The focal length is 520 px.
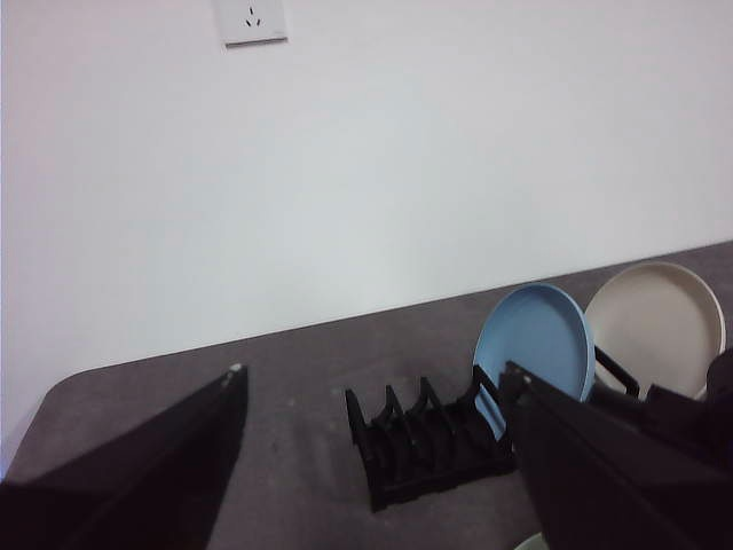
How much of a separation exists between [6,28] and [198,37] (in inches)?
9.96

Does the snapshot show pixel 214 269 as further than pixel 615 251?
No

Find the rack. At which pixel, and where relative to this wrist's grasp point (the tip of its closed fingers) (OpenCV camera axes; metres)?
(431,448), offset (0.067, 0.179, 0.487)

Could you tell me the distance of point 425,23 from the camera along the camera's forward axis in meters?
0.81

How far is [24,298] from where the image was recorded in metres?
0.81

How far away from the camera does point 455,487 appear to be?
0.59m

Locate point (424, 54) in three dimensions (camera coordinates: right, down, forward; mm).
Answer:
(77, -350, 825)

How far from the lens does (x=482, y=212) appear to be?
3.048ft

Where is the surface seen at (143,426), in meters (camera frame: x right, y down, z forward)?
(-0.043, 0.028, 0.097)

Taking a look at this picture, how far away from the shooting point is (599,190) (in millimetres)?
966

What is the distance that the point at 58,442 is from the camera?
71.4 centimetres

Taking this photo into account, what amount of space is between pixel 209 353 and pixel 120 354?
147mm

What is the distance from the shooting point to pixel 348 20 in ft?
2.59

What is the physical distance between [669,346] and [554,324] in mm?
152

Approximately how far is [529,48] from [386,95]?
25.0cm

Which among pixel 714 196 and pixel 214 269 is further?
pixel 714 196

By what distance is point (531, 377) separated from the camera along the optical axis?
12.0 cm

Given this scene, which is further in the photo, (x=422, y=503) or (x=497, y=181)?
(x=497, y=181)
